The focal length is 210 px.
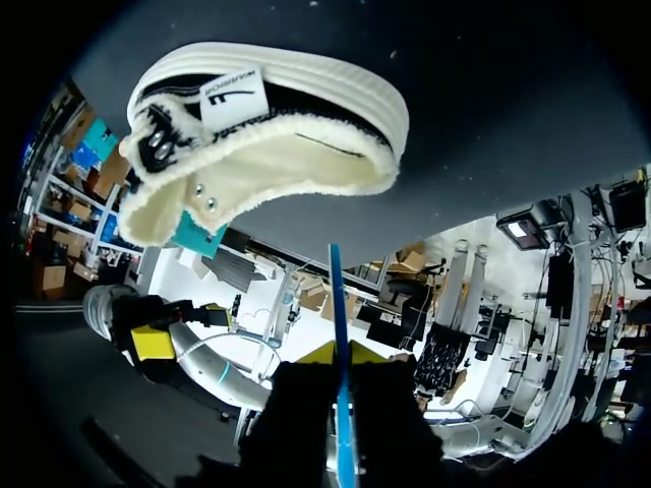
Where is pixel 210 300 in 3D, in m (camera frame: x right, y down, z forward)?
(-2.077, 0.649, 2.942)

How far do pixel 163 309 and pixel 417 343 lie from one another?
8.685ft

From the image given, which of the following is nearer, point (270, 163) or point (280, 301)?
point (270, 163)

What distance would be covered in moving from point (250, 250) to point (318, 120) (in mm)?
1436

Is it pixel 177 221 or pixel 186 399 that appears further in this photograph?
pixel 186 399

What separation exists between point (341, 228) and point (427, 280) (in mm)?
2326

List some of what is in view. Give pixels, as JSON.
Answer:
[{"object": "flat insole", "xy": [340, 305]}]

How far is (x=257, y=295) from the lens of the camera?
9.859ft

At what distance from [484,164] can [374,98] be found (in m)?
0.090

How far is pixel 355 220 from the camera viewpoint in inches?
11.87

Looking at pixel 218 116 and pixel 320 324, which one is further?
pixel 320 324

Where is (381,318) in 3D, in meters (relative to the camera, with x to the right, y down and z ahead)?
(0.631, 0.869, 3.042)

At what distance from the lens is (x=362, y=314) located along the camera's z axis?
3079 mm

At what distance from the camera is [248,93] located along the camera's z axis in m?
0.072

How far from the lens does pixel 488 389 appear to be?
285.0 centimetres

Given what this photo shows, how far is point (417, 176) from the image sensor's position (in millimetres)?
162

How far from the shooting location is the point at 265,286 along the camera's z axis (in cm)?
303.4

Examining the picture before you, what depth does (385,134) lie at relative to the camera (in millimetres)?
92
